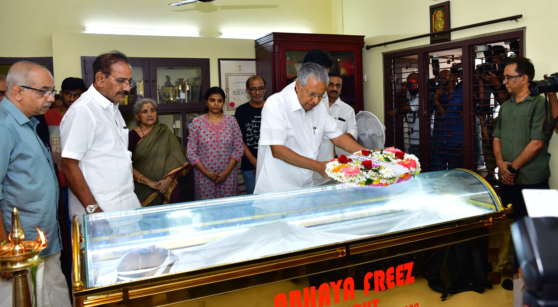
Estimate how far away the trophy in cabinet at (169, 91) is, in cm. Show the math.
Endpoints: (168, 75), (165, 103)
True size: about 31.6 cm
Size in pixels = sqrt((168 - 165)^2 + (103 - 75)^2) = 28 px
Focal length: about 400 px
Distance from the camera = focal length * true size / size in pixels = 400 * 31.6 / 28 = 451.4 cm
